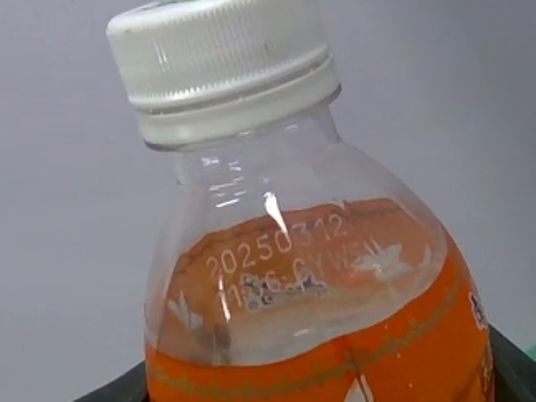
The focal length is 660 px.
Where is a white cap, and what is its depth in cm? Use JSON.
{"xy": [219, 60], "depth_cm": 9.0}
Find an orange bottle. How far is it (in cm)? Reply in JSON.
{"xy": [321, 361], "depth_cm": 9.3}
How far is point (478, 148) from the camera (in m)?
0.604
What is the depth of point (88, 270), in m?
0.497
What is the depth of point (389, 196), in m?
0.108
